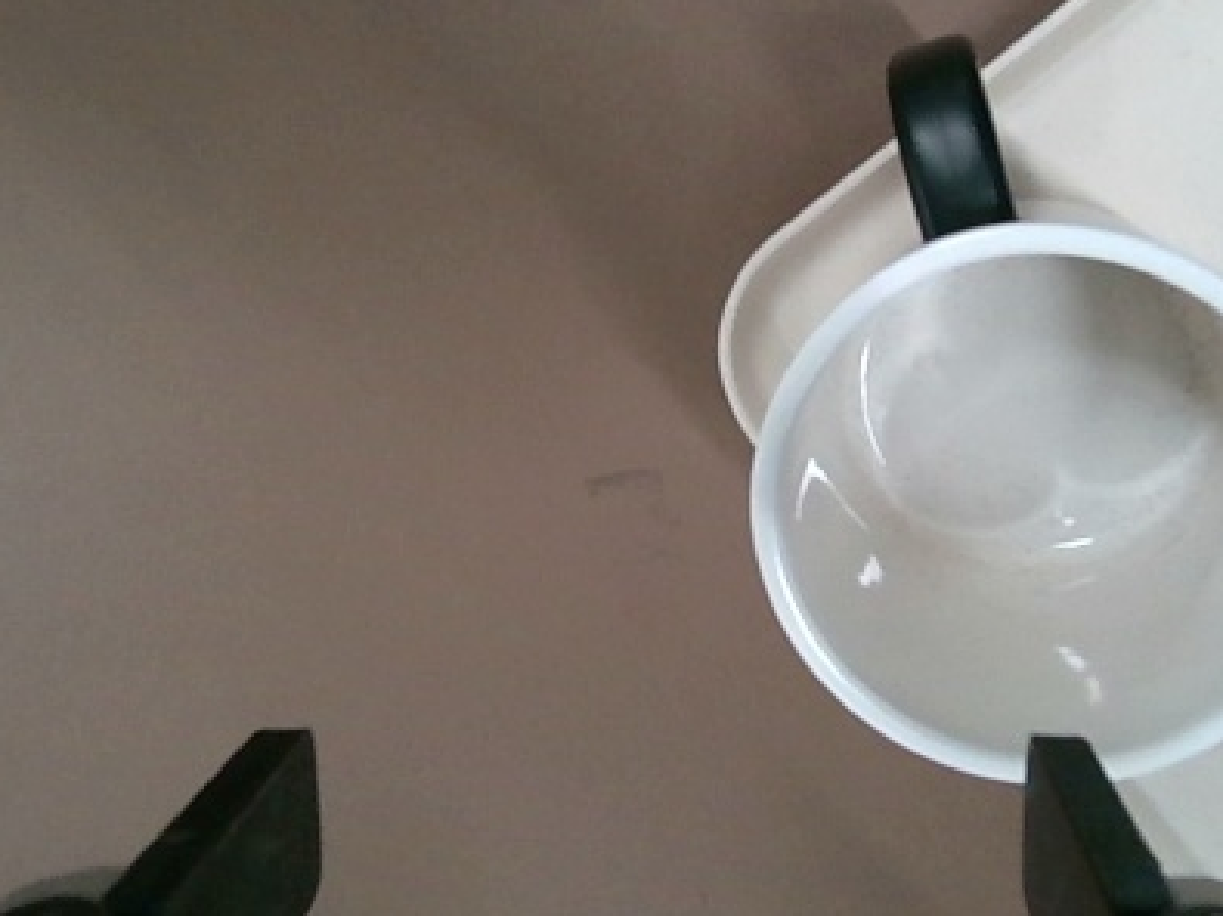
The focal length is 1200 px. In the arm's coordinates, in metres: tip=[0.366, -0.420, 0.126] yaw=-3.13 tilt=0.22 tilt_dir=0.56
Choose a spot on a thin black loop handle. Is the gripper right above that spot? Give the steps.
Thin black loop handle: at (952, 140)
Going straight down, the gripper lands at: (805, 492)
Offset right in the image ≈ 0.035 m
Offset up in the image ≈ 0.087 m
Image right, in the arm's axes = (cos(yaw), sin(yaw)) = (cos(-3.13), sin(-3.13)) = (-1.000, -0.012)
Image up, in the arm's axes = (-sin(yaw), cos(yaw)) = (0.012, -1.000)
Move = offset right × image right + offset up × image up = 0.035 × (-1.000, -0.012) + 0.087 × (0.012, -1.000) = (-0.034, -0.087) m
Goal = tip + move = (0.366, -0.420) + (-0.034, -0.087) = (0.332, -0.507) m
Distance to move = √((-0.034)² + (-0.087)²) = 0.093 m
Lined up (within 0.02 m)? 0.093 ≥ 0.02, so no
